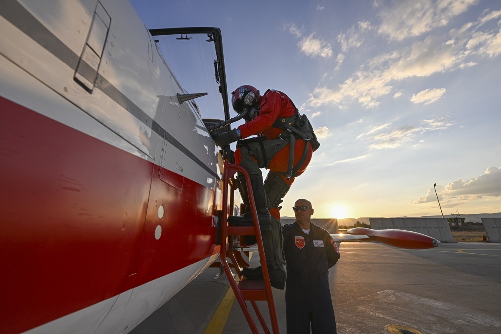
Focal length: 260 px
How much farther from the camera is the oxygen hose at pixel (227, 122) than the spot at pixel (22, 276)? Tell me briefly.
It's 1437 millimetres farther away.
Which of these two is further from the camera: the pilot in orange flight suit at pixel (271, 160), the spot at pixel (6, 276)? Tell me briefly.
The pilot in orange flight suit at pixel (271, 160), by depth.
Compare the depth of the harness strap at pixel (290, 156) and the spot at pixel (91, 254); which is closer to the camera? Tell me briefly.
Pretty sure it's the spot at pixel (91, 254).
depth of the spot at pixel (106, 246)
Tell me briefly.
868 millimetres, roughly.
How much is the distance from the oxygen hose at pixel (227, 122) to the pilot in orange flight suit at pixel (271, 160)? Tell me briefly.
Looks like 527 millimetres.
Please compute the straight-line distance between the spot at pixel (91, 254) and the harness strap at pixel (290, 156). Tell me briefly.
1343 millimetres
